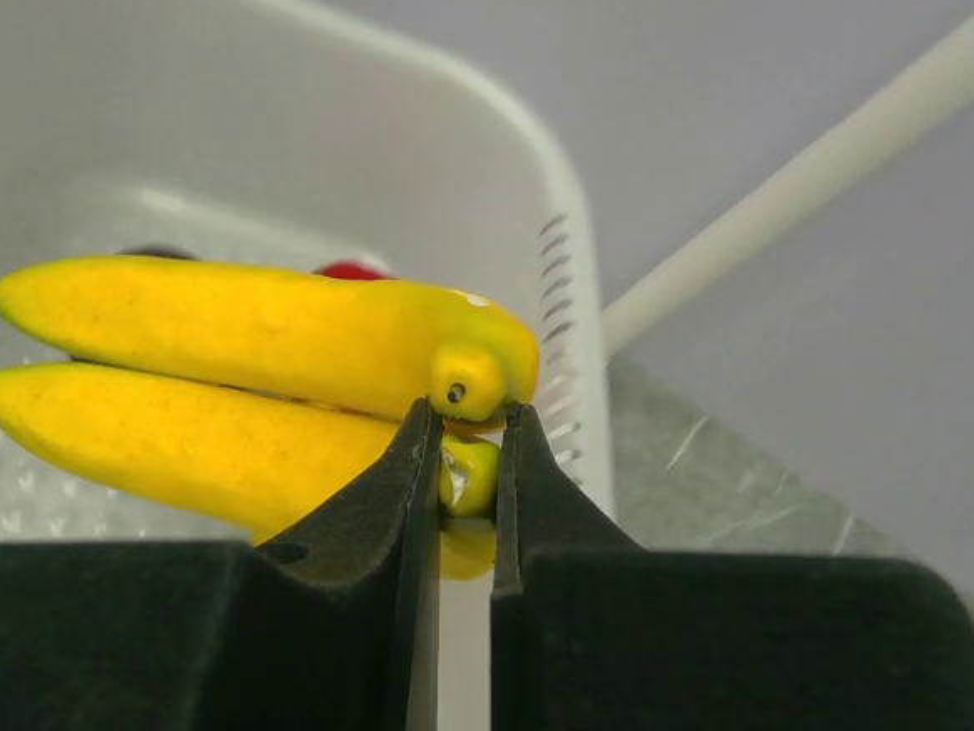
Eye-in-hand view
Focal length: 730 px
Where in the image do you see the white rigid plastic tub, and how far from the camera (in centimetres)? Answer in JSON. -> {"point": [287, 77], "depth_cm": 36}
